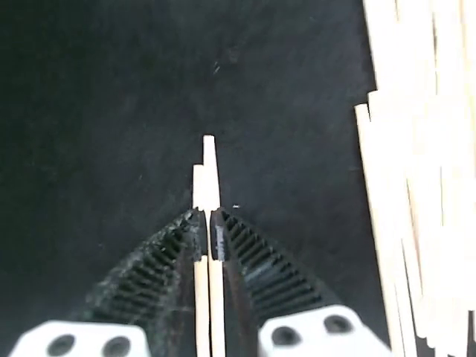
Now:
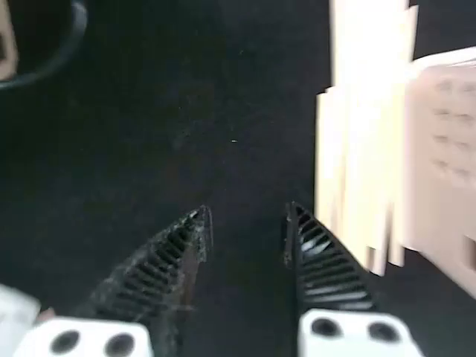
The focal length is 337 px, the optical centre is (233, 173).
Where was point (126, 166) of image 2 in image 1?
[92, 278]
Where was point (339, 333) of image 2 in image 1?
on the gripper
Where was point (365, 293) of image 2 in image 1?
on the gripper
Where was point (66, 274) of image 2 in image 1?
out of view
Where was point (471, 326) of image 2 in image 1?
out of view
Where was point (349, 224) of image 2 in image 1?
[441, 289]
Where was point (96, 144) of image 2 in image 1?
[39, 256]
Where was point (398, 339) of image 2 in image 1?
on the gripper
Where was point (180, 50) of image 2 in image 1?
[136, 90]
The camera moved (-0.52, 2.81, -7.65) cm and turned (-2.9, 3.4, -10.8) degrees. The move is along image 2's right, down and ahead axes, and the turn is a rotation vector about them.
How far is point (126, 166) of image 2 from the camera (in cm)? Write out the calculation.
In image 1: (92, 278)
Lens distortion: small
Without the rotation = (92, 278) rotated by (2.9, -3.4, 10.8) degrees = (54, 232)
Disparity in x = 54 - 126 = -72 px
Pixels from centre = 54 - 233 = -179 px
Depth = (focal length · move right - pixels from centre · move ahead) / disparity = (337 · (-0.52) - (-179) · (-7.65)) / (-72) = (-175.24 - 1369.35) / (-72) = -1544.59 / (-72) = 21.5 cm
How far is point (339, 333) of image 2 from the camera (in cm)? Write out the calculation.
In image 1: it moves with the camera, so can't triangulate
Depth by eye ≈ 7.5 cm
